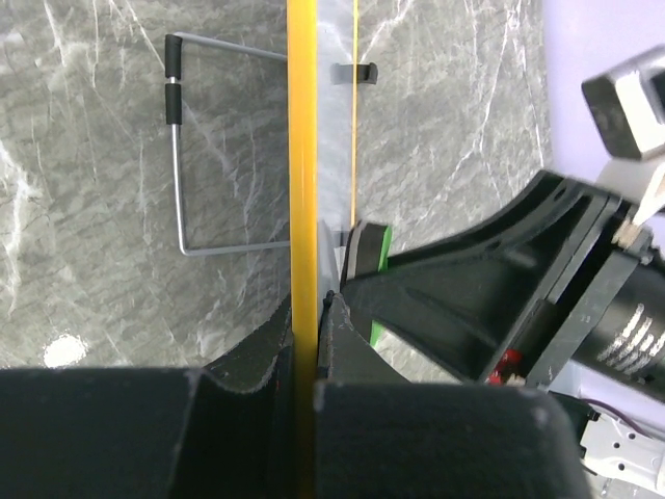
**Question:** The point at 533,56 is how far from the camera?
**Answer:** 54.8 centimeters

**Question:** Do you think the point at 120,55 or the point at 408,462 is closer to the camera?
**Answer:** The point at 408,462

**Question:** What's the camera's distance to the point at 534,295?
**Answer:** 16.5 centimeters

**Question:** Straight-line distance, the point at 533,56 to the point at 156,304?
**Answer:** 56.5 centimeters

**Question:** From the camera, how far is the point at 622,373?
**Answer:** 17.7 centimeters

